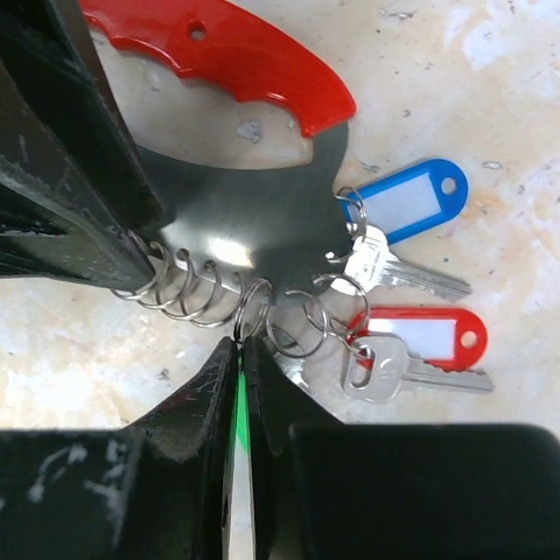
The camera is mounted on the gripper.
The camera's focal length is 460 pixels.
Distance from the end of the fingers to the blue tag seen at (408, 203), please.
approx 7.5 centimetres
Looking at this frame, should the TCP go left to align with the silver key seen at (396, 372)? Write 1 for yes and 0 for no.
0
